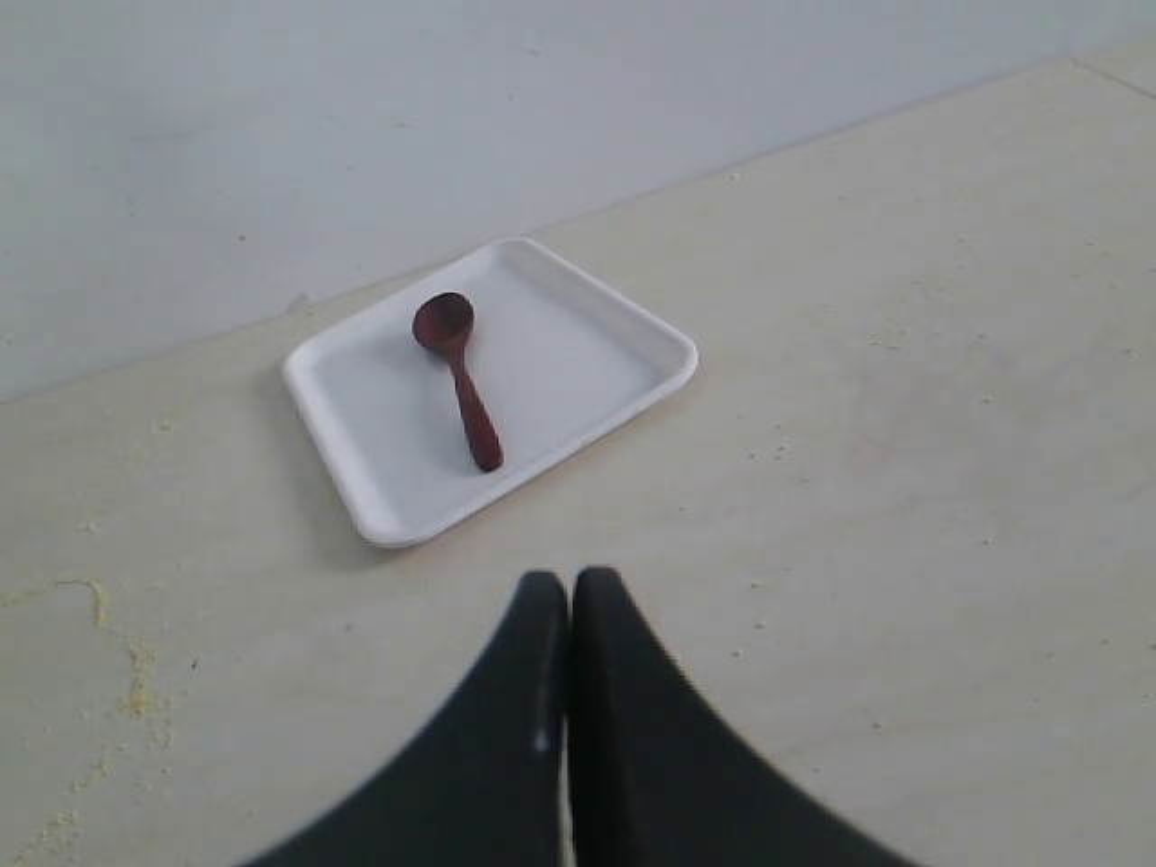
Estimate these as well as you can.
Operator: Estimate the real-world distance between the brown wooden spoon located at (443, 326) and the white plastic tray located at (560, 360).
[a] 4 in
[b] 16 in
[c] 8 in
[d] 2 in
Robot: a
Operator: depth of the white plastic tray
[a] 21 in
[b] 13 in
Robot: a
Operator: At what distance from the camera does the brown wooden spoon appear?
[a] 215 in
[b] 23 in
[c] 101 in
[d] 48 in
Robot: b
